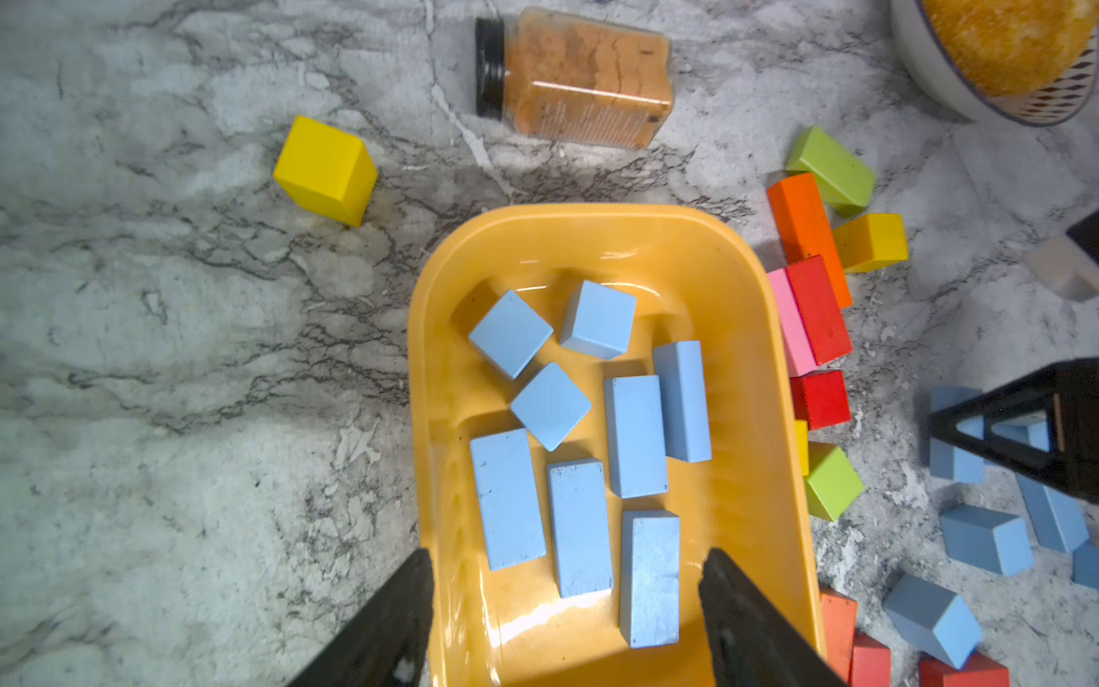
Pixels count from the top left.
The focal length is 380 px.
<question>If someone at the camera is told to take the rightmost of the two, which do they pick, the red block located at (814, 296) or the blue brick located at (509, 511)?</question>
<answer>The red block.</answer>
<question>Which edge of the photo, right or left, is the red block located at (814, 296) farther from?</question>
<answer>Left.</answer>
